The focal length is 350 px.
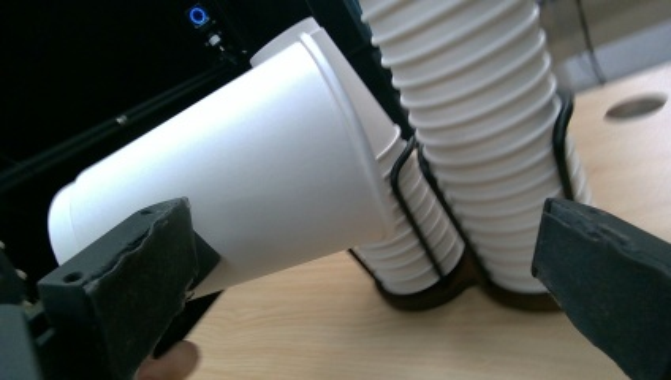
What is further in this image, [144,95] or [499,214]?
[144,95]

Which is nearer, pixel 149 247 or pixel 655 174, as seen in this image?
pixel 149 247

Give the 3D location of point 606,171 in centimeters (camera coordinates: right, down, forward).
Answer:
(25.2, -1.6, 31.5)

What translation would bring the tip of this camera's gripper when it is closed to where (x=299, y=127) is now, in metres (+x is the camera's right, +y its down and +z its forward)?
(-0.020, -0.027, 0.000)

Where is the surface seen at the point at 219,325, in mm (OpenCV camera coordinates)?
(-160, 188, 475)

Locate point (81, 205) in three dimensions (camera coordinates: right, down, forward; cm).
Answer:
(-9.6, 0.6, 13.0)

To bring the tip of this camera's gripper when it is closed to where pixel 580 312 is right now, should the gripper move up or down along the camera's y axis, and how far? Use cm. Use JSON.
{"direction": "down", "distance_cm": 2.0}

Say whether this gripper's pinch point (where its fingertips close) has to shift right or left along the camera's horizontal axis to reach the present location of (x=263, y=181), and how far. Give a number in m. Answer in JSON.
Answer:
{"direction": "left", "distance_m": 0.032}

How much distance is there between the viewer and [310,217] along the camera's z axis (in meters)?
0.121

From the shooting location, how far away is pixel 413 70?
0.191 m

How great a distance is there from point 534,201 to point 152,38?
1.404 metres

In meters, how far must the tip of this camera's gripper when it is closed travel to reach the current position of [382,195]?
0.012

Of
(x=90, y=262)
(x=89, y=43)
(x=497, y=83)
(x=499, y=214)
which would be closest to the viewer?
(x=90, y=262)

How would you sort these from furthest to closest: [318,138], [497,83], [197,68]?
[197,68], [497,83], [318,138]

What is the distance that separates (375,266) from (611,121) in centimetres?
31.0

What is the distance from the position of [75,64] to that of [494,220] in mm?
1256

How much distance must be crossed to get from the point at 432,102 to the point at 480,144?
0.120ft

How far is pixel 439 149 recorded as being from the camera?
0.217m

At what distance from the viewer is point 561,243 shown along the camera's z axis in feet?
0.255

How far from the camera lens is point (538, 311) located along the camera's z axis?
0.784ft

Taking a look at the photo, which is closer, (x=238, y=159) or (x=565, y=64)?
(x=238, y=159)

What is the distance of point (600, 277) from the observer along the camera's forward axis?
0.068 meters

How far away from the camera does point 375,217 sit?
0.414ft

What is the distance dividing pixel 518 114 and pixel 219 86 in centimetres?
137.8

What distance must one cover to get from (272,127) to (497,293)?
228mm

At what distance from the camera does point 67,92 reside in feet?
3.246

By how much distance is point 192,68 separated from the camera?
1.319m
